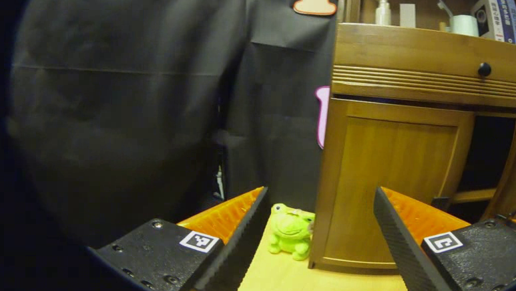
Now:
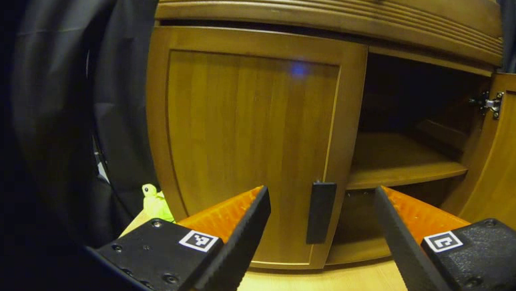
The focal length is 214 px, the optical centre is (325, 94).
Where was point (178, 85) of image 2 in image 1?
[351, 139]
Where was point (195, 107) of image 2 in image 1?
[363, 154]
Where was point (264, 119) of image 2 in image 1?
[410, 161]
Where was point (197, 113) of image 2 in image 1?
[364, 157]
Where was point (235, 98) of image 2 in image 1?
[393, 148]
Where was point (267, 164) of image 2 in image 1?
[406, 190]
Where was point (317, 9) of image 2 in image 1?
[446, 91]
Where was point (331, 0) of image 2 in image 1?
[454, 83]
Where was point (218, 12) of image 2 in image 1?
[382, 92]
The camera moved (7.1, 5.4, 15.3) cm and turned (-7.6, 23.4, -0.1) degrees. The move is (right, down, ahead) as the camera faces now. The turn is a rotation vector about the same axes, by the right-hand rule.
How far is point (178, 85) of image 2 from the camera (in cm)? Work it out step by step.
In image 1: (351, 139)
Lens distortion: too large to triangulate
Estimated depth ~ 21.9 cm
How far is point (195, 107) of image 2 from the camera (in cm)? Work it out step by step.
In image 1: (363, 154)
Lens distortion: too large to triangulate
Estimated depth ~ 22.8 cm
